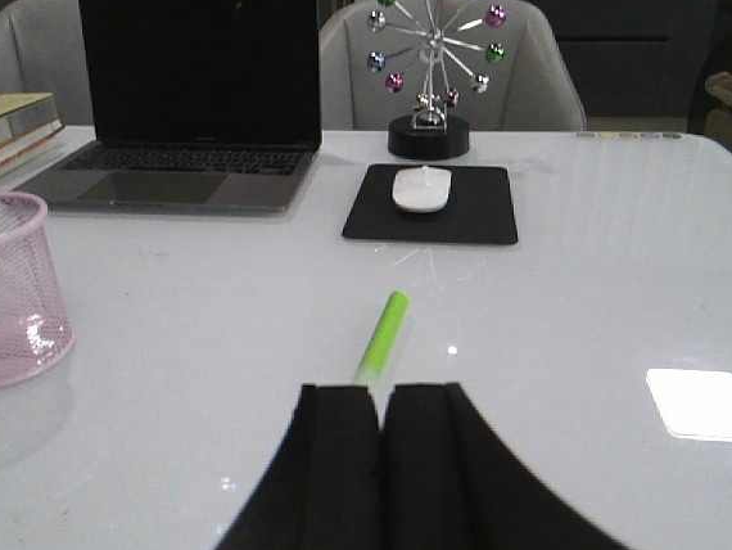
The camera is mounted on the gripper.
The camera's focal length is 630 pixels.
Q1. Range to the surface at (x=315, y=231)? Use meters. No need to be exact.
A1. 0.61

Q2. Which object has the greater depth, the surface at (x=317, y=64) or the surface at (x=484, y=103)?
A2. surface at (x=484, y=103)

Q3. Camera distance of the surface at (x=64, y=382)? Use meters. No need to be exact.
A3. 0.41

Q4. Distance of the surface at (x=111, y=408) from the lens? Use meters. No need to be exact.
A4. 0.39

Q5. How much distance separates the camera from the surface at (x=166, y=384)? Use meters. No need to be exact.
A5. 0.41

